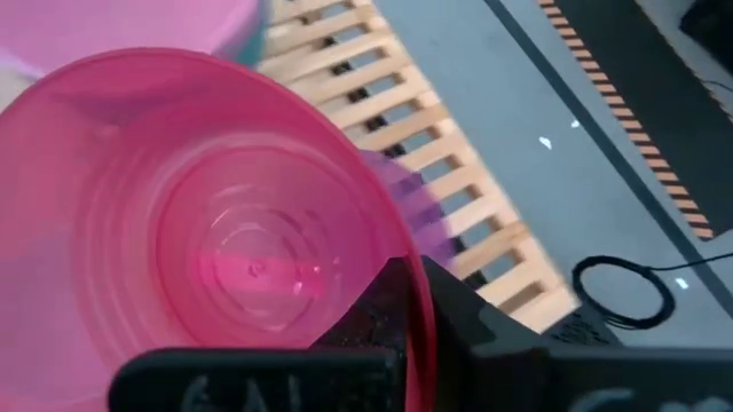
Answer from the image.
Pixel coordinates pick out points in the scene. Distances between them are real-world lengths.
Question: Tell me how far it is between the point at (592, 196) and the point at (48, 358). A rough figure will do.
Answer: Roughly 1661 mm

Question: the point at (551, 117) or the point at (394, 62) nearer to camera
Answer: The point at (394, 62)

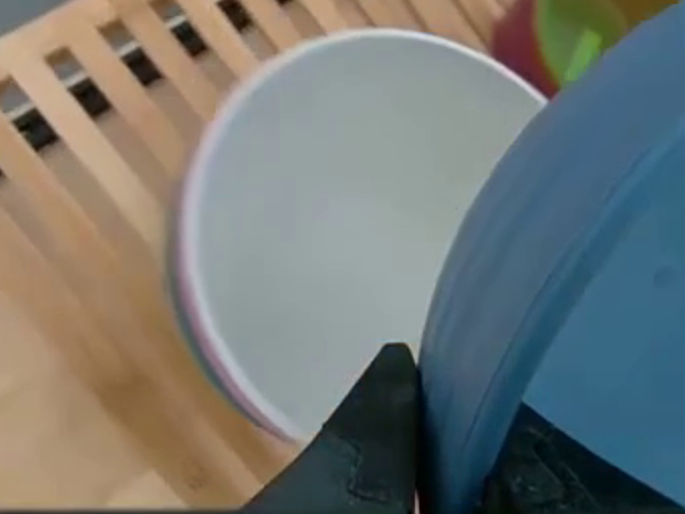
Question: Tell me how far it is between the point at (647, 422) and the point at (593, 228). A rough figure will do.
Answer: Roughly 89 mm

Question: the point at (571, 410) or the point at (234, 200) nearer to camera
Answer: The point at (571, 410)

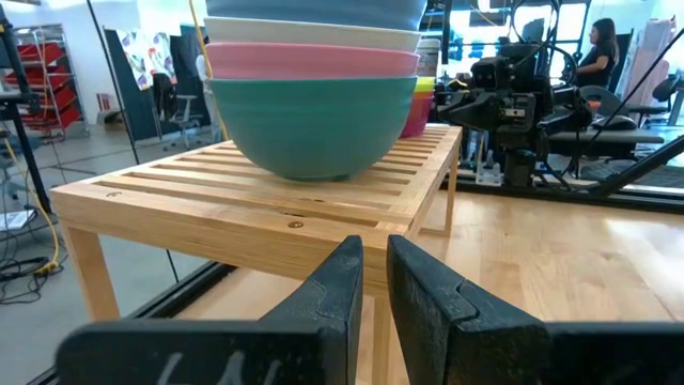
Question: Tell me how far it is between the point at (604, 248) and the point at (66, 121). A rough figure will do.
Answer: Roughly 5853 mm

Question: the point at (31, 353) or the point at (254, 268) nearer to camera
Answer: The point at (254, 268)

